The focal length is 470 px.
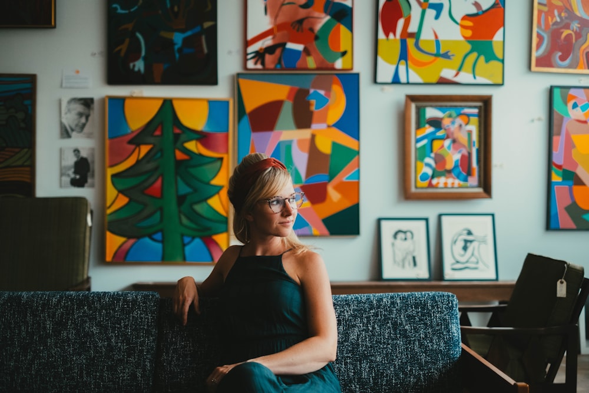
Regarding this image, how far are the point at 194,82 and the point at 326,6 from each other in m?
0.99

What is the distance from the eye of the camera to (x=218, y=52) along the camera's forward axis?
120 inches

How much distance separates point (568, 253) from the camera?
313 cm

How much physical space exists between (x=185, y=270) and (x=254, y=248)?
1.47m

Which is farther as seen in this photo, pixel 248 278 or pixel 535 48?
pixel 535 48

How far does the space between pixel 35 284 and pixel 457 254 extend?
2611 millimetres

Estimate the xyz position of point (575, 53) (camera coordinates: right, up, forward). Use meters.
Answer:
(1.85, 0.94, 3.09)

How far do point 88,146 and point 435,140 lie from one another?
2270mm

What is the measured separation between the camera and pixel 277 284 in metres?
1.62

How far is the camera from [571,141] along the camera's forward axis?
122 inches

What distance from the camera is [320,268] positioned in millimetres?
1643

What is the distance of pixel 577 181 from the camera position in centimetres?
310

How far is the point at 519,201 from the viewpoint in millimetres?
3123

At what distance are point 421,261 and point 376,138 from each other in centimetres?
86

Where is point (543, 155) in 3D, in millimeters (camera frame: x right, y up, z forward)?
(1663, 275, 3123)

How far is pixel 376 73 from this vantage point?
3.05m

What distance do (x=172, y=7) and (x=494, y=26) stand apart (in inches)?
82.0

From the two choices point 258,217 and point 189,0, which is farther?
point 189,0

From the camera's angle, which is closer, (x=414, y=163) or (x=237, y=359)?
(x=237, y=359)

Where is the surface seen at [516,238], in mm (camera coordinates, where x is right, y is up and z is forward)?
(1479, -279, 3125)

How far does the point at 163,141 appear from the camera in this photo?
302cm
